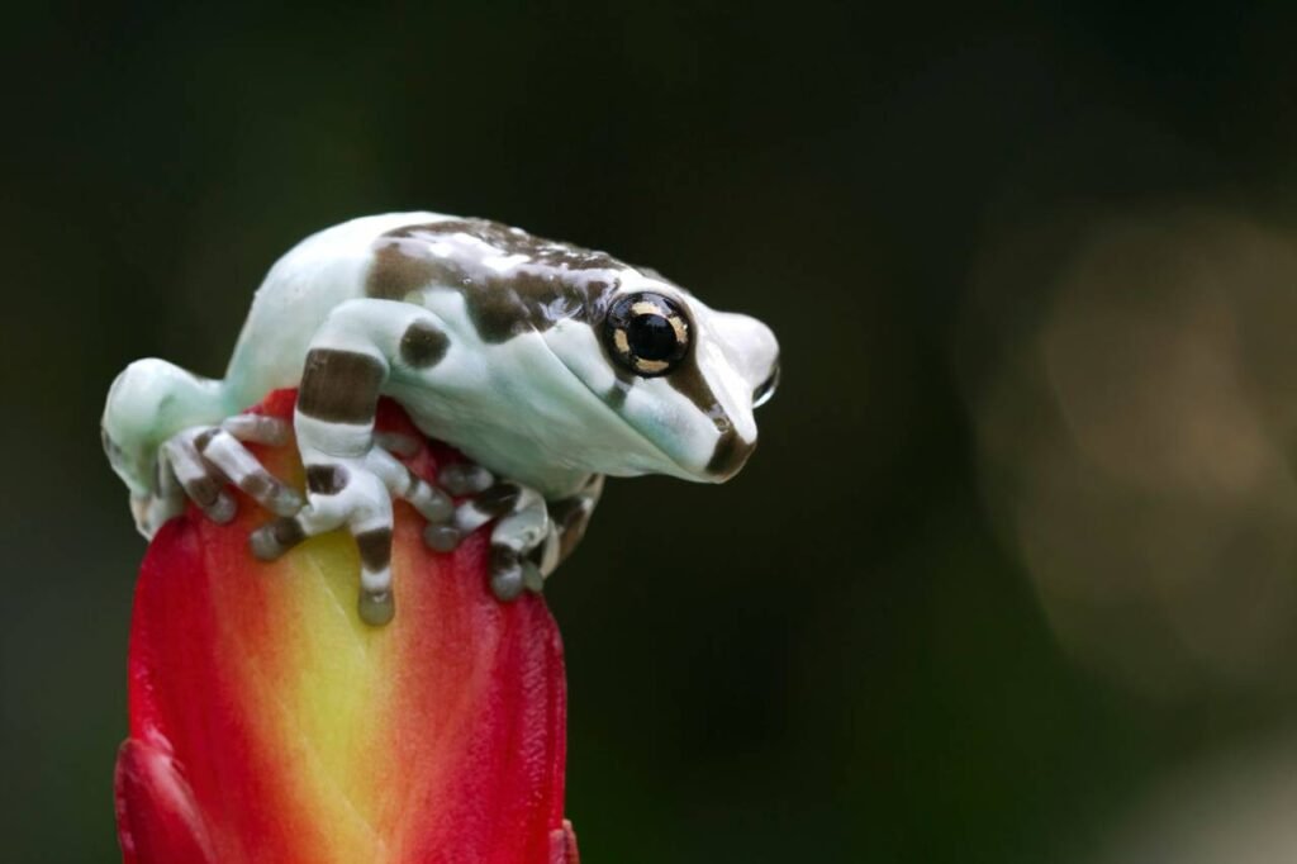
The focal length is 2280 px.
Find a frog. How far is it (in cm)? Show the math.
Pixel: (460, 383)
Edges: (107, 430), (775, 362)
Span in the image = √((775 − 107)² + (430 − 362)²) = 671 px
Actual span ≈ 4.5 cm
Distance from the camera = focal length × actual span ÷ span in the image = 2280 × 4.5 ÷ 671 = 15.3 cm
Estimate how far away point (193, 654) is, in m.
0.153
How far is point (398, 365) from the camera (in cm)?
15.2
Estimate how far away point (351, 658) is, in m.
0.153
